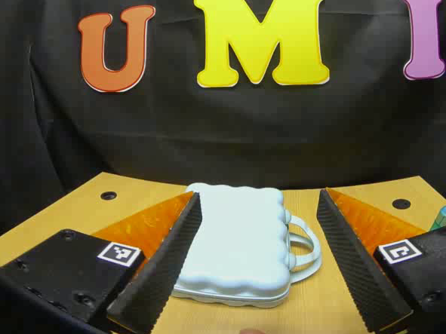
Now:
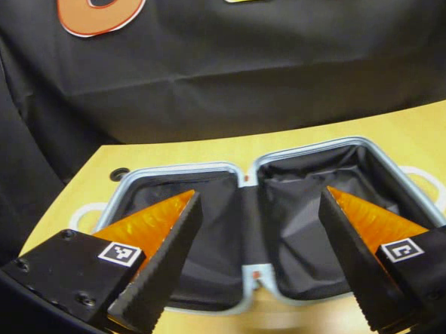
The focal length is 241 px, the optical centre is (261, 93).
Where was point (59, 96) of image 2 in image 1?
[75, 128]
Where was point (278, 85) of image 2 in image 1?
[235, 154]
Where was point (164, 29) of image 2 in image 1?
[156, 97]
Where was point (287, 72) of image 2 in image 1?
[243, 145]
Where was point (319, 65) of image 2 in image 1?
[270, 143]
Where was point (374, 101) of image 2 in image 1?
[324, 176]
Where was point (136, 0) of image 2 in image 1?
[137, 71]
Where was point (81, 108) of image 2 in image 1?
[91, 142]
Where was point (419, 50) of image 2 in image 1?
[376, 133]
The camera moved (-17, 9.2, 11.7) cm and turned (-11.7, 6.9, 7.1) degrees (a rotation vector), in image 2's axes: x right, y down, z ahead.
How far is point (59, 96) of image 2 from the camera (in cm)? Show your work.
In image 1: (75, 128)
Lens distortion: too large to triangulate
Estimated depth ≈ 49.4 cm
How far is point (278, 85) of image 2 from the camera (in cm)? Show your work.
In image 1: (235, 154)
Lens distortion: too large to triangulate
Estimated depth ≈ 53.8 cm
